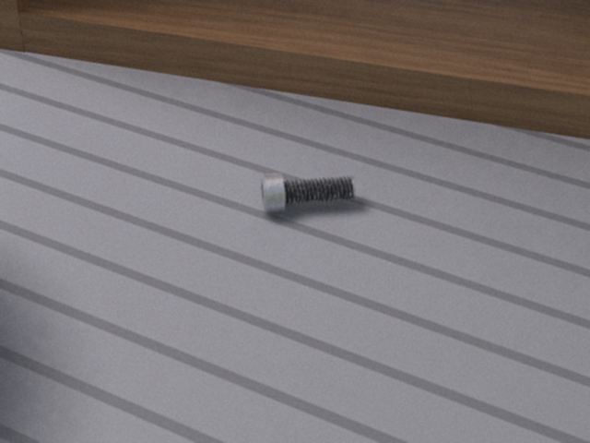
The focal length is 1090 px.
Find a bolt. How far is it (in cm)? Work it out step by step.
Location: (302, 190)
Opposite edges: (262, 193), (354, 187)
Span in pixels = √((354 - 262)² + (193 - 187)²) = 92 px
Physical span ≈ 2.9 cm
Distance from the camera = focal length · physical span / span in pixels = 1090 · 2.9 / 92 = 34.4 cm
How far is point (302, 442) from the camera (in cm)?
27.0
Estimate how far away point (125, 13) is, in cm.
41.6
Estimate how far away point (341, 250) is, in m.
0.330
